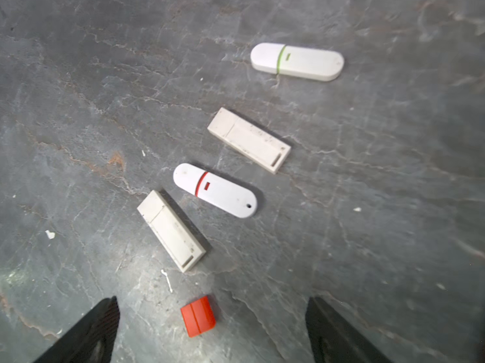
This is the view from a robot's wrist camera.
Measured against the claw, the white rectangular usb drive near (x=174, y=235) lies left.
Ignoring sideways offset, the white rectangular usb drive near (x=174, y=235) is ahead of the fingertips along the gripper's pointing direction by 51 millimeters.
